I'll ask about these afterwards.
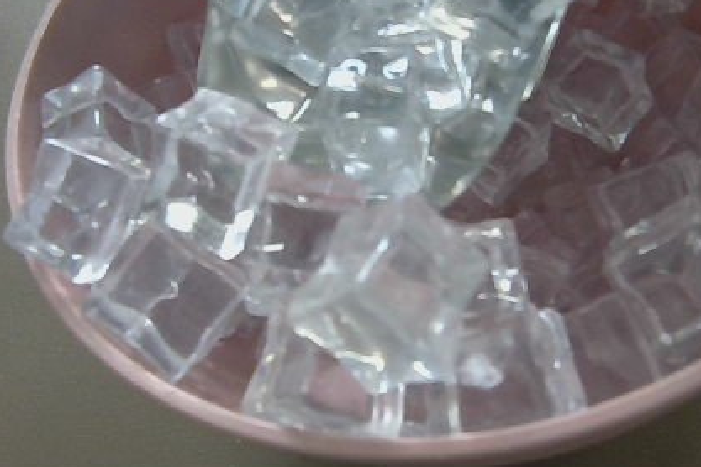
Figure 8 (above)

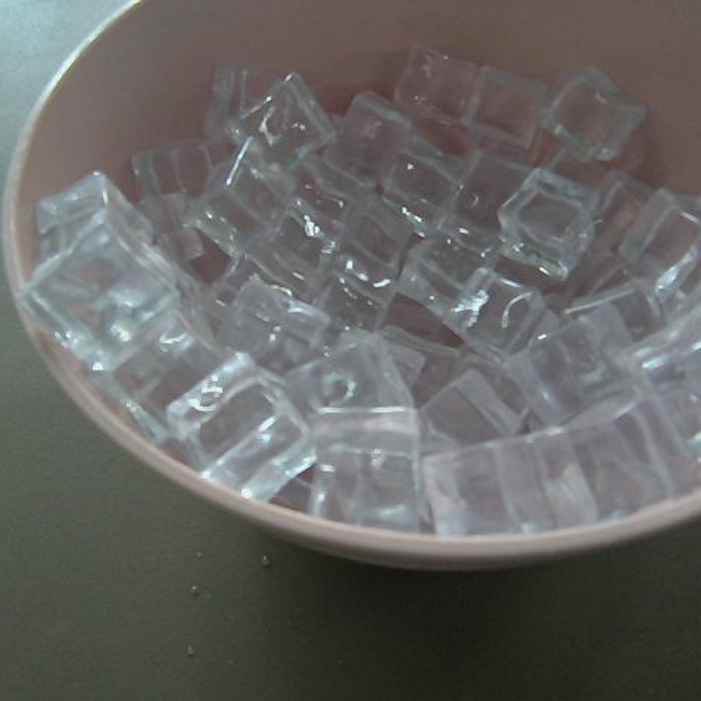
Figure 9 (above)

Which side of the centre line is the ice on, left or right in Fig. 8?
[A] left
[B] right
[A]
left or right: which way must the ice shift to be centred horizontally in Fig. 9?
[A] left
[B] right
[A]
